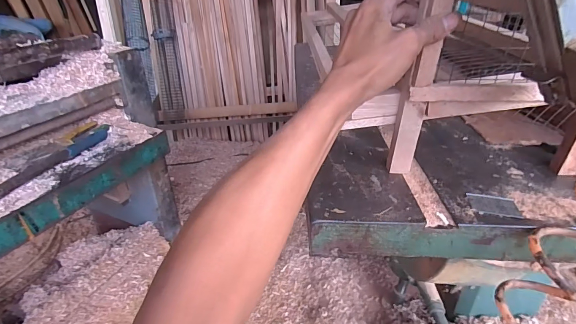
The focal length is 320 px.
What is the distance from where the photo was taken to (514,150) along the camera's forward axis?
45.7 cm

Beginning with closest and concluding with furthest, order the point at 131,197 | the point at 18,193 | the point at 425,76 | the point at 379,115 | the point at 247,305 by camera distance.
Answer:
the point at 247,305
the point at 425,76
the point at 379,115
the point at 18,193
the point at 131,197

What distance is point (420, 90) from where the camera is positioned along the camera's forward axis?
338 mm

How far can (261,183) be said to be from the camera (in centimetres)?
23.4

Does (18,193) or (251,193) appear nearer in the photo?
(251,193)

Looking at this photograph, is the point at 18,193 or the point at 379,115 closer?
the point at 379,115

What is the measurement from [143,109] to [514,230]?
81.4cm

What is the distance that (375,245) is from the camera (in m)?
0.345

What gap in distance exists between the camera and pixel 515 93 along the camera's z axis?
1.125ft

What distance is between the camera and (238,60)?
179.4 centimetres

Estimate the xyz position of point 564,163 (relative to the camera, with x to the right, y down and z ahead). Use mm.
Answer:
(320, 2, 404)

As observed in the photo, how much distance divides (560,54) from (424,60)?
97 mm

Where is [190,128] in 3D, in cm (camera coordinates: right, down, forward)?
(-56.7, -19.4, 184.5)

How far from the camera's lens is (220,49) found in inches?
69.76

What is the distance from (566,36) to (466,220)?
172 mm

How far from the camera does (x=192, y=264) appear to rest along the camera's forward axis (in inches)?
8.09

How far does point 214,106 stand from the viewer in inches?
72.58

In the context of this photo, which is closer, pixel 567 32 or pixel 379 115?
pixel 567 32

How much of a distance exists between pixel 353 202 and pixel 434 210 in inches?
3.30

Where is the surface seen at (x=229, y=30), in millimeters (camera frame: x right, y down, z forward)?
(-323, -720, 1751)

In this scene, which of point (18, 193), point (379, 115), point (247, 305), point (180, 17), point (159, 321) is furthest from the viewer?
point (180, 17)

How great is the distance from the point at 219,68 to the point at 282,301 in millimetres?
1310

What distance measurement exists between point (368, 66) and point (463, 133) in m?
0.291
